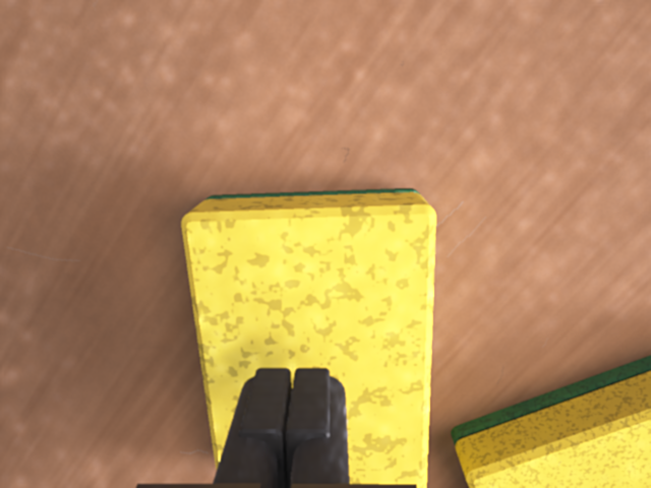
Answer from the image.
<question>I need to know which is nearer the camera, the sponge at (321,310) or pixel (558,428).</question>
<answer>The sponge at (321,310), I think.</answer>
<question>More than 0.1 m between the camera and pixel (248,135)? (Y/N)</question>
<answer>Y</answer>
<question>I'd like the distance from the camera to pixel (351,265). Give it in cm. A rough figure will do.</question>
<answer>Somewhere near 12 cm.</answer>
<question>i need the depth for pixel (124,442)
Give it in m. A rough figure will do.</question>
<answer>Approximately 0.18 m.</answer>
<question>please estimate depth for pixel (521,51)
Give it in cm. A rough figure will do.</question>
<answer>Approximately 13 cm.</answer>
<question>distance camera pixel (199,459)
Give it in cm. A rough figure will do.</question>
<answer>About 18 cm.</answer>
